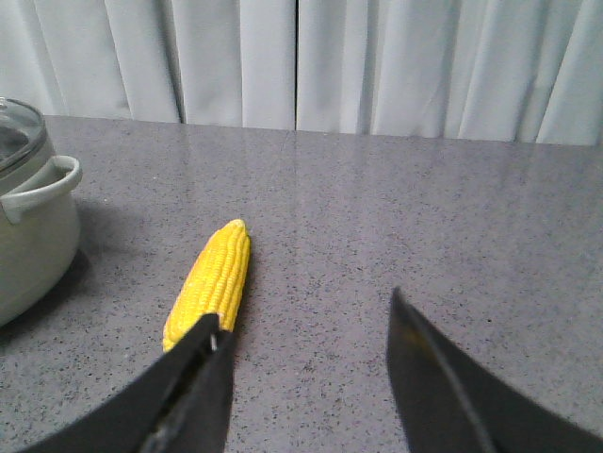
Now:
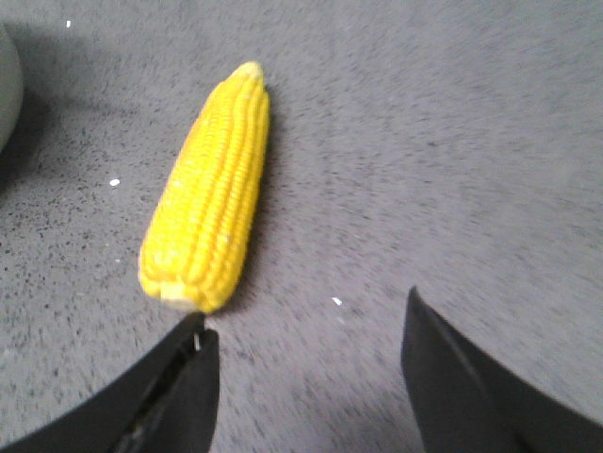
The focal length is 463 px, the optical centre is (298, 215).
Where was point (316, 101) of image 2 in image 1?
[281, 244]
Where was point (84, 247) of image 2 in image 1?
[117, 337]
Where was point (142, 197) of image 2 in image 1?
[159, 306]
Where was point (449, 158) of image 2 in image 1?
[371, 276]
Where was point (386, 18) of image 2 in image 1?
[328, 195]
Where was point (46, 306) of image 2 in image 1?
[90, 374]
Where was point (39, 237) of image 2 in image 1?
[84, 332]
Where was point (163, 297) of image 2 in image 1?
hidden
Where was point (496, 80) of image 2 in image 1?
[401, 230]
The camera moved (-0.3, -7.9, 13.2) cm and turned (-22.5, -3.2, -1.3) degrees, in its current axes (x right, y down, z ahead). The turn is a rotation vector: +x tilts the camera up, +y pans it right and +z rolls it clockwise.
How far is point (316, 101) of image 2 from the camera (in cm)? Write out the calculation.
Match in image 1: (281, 244)
Lens distortion: small
With the camera's turn undone = (281, 244) rotated by (22.5, 3.2, 1.3) degrees = (308, 56)
Shift in y = 56 - 101 = -45 px
Pixels from centre = 56 - 215 = -159 px
Depth = (focal length * move down - pixels from centre * move ahead) / shift = (463 * (-7.9) - (-159) * 13.2) / (-45) = (-3657.7 - (-2098.8)) / (-45) = -1558.9 / (-45) = 34.6 cm
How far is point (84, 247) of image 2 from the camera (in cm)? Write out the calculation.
Match in image 1: (117, 337)
Lens distortion: small
With the camera's turn undone = (117, 337) rotated by (22.5, 3.2, 1.3) degrees = (150, 148)
Shift in y = 148 - 247 = -99 px
Pixels from centre = 148 - 215 = -67 px
Depth = (focal length * move down - pixels from centre * move ahead) / shift = (463 * (-7.9) - (-67) * 13.2) / (-99) = (-3657.7 - (-884.4)) / (-99) = -2773.3 / (-99) = 28.0 cm
